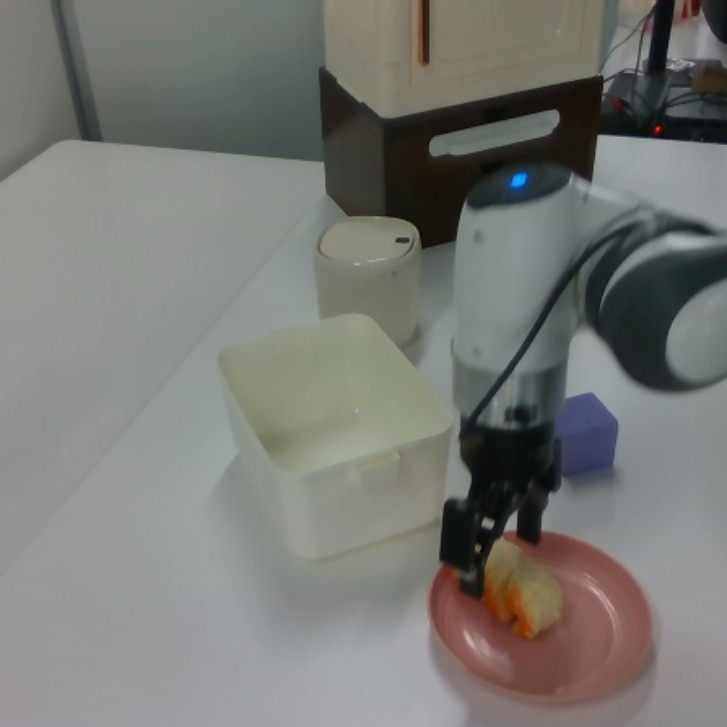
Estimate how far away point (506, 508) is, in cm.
79.7
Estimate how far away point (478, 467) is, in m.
0.78
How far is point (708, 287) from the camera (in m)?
0.62
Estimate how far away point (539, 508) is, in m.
0.87
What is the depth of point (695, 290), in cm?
61.8
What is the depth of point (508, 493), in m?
0.80
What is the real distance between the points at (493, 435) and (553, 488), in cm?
14.6
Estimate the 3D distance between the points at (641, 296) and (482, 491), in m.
0.23
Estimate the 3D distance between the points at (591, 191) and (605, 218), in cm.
2.3
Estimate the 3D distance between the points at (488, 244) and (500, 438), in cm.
15.8
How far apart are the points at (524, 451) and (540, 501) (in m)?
0.10
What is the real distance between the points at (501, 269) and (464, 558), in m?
0.24
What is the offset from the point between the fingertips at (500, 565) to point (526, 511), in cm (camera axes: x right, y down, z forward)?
2.5, -4.5, 1.3
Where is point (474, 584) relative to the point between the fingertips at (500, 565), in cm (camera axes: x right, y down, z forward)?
-3.0, 0.8, -4.4
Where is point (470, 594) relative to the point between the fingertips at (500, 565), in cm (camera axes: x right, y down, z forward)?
-3.2, 1.7, -4.3
